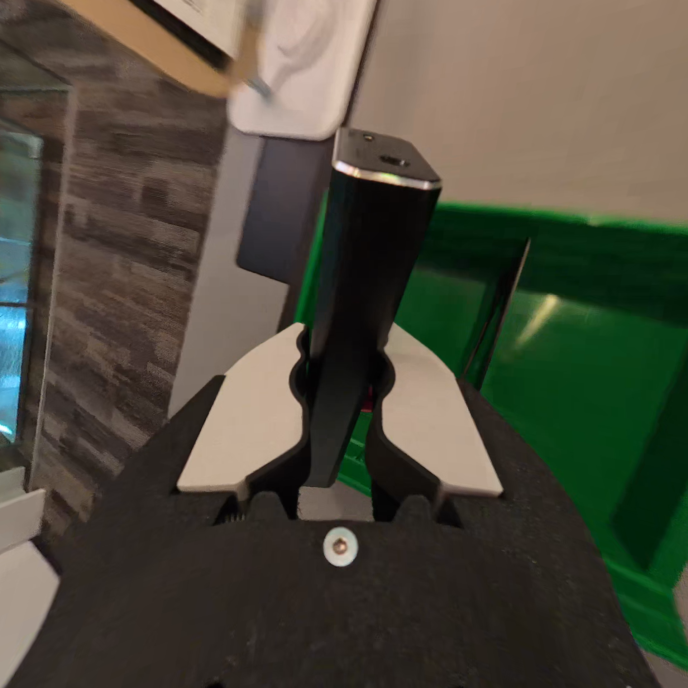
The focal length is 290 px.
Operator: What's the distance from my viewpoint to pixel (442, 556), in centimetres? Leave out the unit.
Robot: 4.8
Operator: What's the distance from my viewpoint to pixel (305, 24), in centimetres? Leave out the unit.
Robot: 31.9
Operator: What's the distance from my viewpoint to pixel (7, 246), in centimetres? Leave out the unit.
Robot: 217.2
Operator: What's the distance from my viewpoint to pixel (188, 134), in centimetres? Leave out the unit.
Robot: 140.6
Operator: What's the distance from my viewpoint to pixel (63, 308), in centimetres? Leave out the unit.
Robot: 197.4
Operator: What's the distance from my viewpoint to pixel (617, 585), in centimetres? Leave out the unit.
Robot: 18.9
